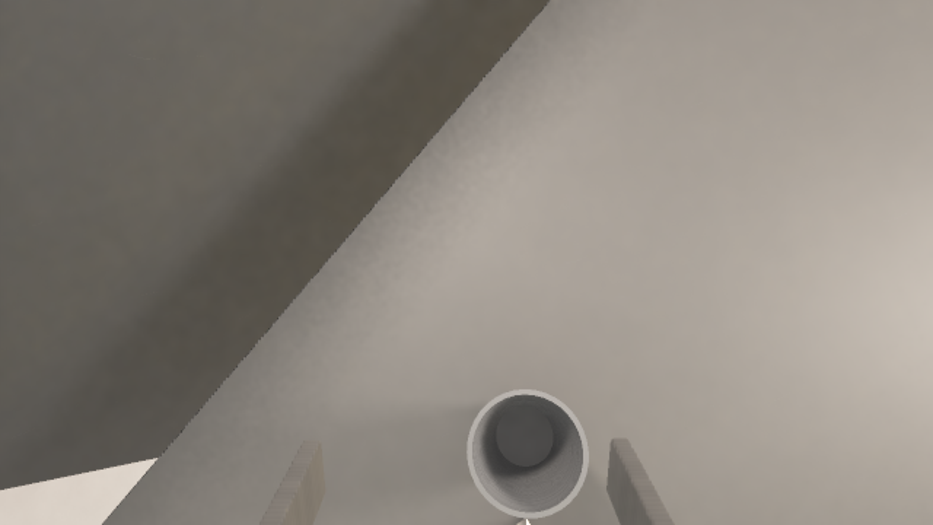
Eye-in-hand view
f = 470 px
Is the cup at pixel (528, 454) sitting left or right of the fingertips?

right

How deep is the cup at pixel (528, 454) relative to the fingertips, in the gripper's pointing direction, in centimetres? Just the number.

18.3

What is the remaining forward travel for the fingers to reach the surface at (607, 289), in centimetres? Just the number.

24.1

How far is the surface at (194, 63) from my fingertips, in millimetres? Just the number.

433

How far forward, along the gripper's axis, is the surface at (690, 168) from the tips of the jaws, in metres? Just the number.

0.283

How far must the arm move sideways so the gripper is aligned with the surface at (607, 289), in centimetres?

right 11.3

